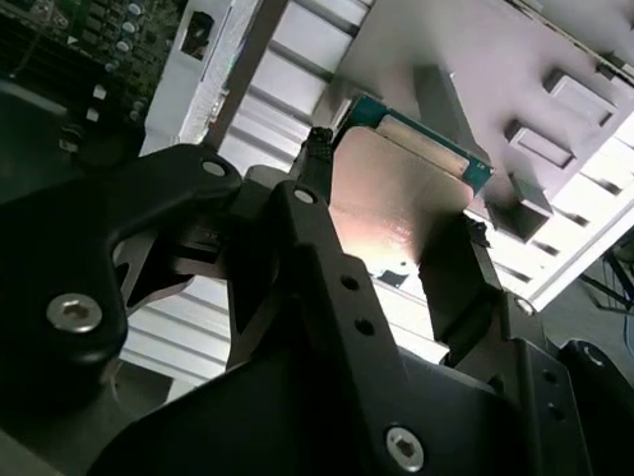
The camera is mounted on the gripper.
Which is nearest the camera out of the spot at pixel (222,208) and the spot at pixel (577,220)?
spot at pixel (222,208)

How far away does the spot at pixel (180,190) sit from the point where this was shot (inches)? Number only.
3.8

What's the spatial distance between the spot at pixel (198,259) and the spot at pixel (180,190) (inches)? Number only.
0.7

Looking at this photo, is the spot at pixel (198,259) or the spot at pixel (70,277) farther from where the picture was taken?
spot at pixel (198,259)

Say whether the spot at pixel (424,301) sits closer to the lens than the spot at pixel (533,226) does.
No

